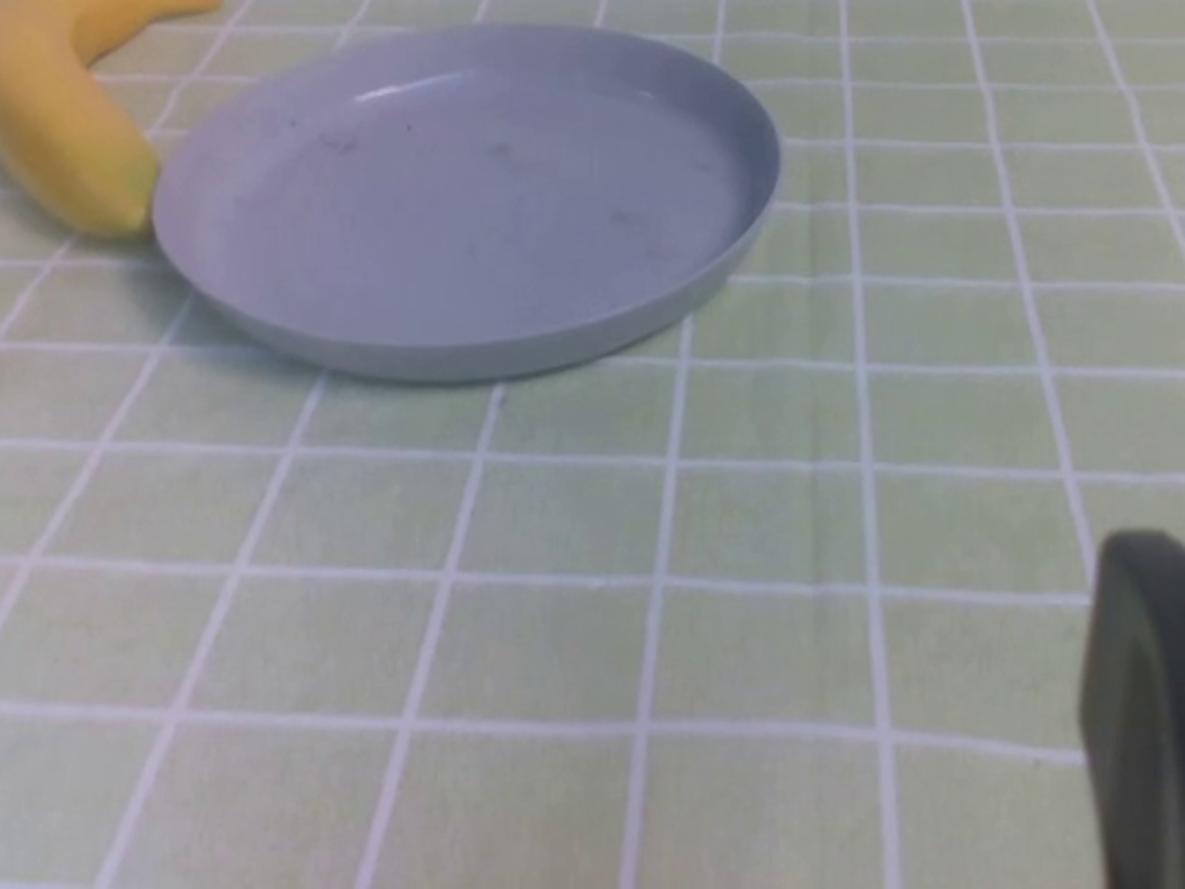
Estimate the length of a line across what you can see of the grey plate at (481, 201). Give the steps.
Real size ≈ 18.6 cm
Edge pixels: (158, 236), (779, 171)
Apparent size = √((779 − 158)² + (236 − 171)²) = 624 px
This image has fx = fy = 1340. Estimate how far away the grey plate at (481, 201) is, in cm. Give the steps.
Distance from the camera = focal length × real size / apparent size = 1340 × 18.6 / 624 = 39.9 cm
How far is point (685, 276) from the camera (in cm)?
39.6
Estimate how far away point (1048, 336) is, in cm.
37.7
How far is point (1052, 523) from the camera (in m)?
0.324
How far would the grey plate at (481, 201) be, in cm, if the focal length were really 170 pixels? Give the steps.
Distance from the camera = focal length × real size / apparent size = 170 × 18.6 / 624 = 5.1 cm
